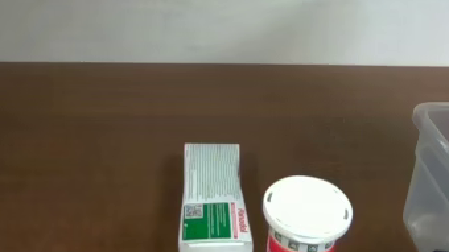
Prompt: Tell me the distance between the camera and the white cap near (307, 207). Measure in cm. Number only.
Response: 16.2

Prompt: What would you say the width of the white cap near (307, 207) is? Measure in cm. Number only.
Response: 3.2

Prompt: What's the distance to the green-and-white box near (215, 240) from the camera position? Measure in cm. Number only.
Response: 29.4

